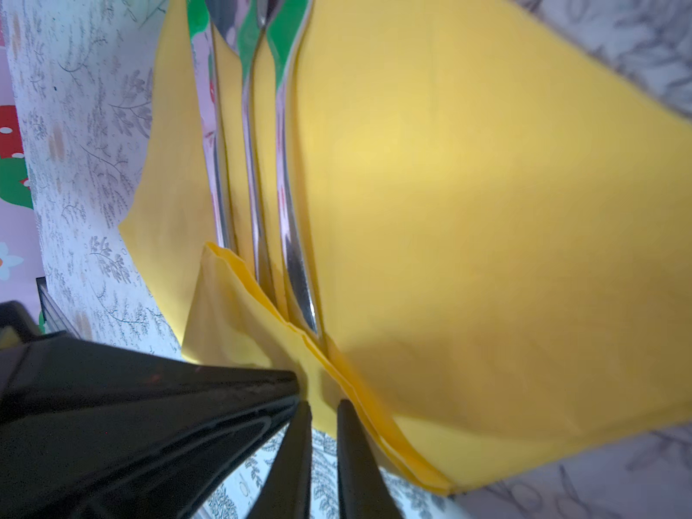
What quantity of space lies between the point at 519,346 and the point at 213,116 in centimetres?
13.0

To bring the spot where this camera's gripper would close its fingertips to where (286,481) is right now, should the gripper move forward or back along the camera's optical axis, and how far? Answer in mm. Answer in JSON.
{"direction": "back", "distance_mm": 32}

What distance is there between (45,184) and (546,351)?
545 mm

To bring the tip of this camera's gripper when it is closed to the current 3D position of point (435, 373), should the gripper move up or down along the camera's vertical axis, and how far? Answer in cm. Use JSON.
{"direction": "up", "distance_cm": 2.0}

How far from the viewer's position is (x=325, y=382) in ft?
0.33

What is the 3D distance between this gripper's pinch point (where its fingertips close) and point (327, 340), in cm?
2.3

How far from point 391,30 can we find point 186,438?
117 millimetres

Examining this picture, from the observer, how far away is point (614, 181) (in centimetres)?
5.7

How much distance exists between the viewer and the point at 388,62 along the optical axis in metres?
0.07

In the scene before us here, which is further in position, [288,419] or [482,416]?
[288,419]

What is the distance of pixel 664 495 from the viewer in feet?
0.20

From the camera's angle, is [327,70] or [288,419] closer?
[327,70]

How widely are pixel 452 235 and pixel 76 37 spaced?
0.32m

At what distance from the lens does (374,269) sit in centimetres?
8.7

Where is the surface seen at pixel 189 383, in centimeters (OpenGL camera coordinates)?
(-4.9, -3.6, -8.8)

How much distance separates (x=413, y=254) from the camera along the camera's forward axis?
0.259 ft

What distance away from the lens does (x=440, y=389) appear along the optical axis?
0.08 m

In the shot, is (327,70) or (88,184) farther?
(88,184)

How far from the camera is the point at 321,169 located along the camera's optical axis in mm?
92

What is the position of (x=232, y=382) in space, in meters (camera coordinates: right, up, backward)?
(-0.038, -0.038, -0.094)

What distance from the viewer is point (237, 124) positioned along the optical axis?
4.41 inches

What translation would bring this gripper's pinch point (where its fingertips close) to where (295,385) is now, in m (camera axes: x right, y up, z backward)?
(-0.010, 0.006, -0.009)

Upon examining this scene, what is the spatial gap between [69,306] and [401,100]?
20.34 inches

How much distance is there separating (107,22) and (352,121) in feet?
0.69

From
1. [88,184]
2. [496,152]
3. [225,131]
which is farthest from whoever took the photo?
[88,184]

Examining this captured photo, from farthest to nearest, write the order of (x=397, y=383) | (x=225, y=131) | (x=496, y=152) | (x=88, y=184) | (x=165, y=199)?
(x=88, y=184) → (x=165, y=199) → (x=225, y=131) → (x=397, y=383) → (x=496, y=152)

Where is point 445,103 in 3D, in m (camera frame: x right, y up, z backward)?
(0.023, 0.034, -0.069)
